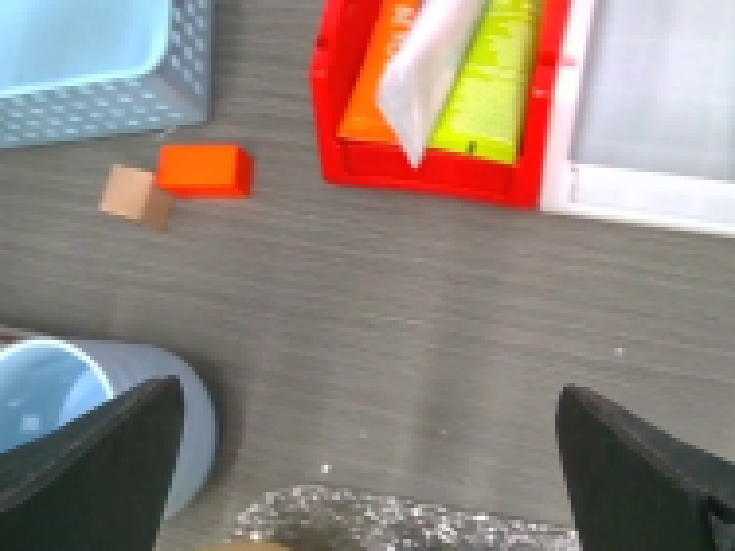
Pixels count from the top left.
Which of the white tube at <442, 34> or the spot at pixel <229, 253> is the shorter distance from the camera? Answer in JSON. {"answer": "white tube at <442, 34>"}
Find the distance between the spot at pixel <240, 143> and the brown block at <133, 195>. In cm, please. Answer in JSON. {"answer_cm": 7.4}
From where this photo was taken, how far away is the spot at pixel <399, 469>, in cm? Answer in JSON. {"answer_cm": 38.2}
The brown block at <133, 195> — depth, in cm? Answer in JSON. {"answer_cm": 42.7}
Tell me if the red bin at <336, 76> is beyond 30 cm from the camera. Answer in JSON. {"answer": true}
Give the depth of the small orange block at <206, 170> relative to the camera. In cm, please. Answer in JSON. {"answer_cm": 42.2}
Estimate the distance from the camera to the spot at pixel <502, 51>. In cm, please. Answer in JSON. {"answer_cm": 37.4}
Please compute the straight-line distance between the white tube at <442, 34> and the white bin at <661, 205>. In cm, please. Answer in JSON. {"answer_cm": 14.0}
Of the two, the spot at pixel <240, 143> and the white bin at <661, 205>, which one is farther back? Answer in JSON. {"answer": "spot at pixel <240, 143>"}
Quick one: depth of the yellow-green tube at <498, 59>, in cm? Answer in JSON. {"answer_cm": 37.3}
